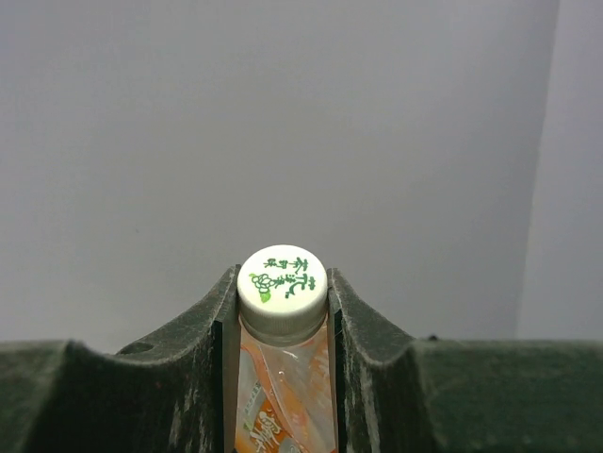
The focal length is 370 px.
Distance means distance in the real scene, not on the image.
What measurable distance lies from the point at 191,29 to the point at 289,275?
1.535ft

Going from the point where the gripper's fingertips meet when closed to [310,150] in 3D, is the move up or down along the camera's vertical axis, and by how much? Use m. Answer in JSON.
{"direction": "up", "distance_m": 0.134}

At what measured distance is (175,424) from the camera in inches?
2.54

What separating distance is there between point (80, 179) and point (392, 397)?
583 millimetres

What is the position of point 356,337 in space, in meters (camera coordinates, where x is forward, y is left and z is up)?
(0.080, -0.011, -0.023)

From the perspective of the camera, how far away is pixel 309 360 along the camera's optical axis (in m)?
0.14

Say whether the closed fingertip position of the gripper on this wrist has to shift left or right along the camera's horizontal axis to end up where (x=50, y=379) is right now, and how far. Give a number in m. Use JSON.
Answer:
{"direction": "left", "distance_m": 0.020}

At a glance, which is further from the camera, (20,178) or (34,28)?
(20,178)

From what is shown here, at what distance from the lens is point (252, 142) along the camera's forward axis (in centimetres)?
52.7

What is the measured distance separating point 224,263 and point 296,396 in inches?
17.29

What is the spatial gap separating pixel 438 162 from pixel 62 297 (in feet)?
2.03

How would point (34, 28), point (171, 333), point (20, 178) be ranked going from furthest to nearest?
point (20, 178)
point (34, 28)
point (171, 333)

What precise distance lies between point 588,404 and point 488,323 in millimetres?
713

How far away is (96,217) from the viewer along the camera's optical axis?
1.768 feet

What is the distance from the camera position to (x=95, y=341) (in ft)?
1.96

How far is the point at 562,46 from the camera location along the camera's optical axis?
0.51 meters

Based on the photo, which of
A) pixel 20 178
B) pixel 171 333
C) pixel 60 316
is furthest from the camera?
pixel 60 316

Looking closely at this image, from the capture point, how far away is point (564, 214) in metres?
0.53

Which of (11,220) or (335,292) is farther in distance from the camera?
(11,220)

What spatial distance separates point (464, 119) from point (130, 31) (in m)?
0.48

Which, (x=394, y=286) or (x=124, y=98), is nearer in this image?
(x=124, y=98)

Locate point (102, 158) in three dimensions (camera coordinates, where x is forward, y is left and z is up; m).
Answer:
(0.514, 0.284, 0.100)

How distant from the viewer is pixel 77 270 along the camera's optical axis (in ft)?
1.84

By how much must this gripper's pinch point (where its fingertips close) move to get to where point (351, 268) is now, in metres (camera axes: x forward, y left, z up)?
(0.452, -0.083, -0.044)

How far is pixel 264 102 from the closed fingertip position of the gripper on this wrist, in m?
0.42

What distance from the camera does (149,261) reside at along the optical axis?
567mm

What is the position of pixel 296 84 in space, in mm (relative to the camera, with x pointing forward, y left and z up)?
(510, 11, 200)
